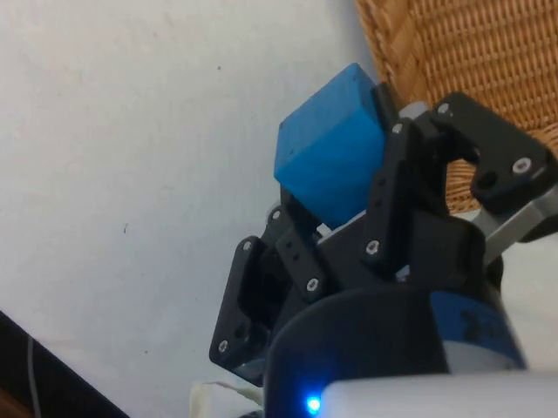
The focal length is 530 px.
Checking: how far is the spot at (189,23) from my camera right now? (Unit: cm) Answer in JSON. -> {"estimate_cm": 43.1}
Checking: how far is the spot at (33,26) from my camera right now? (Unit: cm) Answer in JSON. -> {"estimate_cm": 44.0}
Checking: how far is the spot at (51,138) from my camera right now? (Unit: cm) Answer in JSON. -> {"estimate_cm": 50.8}
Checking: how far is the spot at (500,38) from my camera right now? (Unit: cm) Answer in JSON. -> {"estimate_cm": 40.8}
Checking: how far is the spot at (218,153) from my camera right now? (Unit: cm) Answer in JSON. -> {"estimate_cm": 50.6}
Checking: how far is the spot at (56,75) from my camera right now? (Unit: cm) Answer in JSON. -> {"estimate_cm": 46.6}
